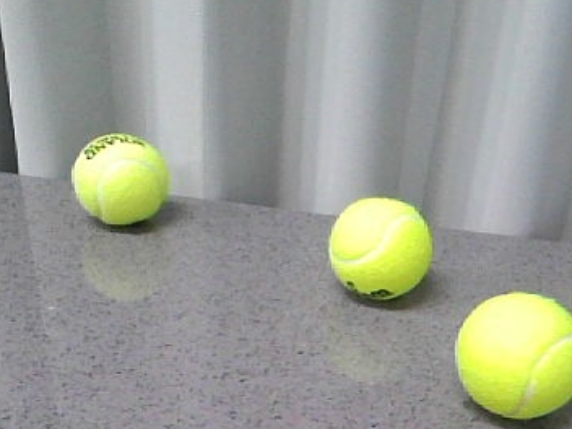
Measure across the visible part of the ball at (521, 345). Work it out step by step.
True size ~ 6.4 cm
Opposite edges: (521, 293), (521, 418)
Size in pixels = 418 - 293 = 125 px
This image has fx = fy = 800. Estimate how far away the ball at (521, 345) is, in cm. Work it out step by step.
Depth = focal length * true size / size in pixels = 800 * 6.4 / 125 = 41.0 cm
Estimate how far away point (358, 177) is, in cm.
64.1
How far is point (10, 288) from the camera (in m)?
0.517
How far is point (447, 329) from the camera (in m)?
0.507
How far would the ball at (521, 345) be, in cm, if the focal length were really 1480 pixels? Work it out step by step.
Depth = focal length * true size / size in pixels = 1480 * 6.4 / 125 = 75.8 cm
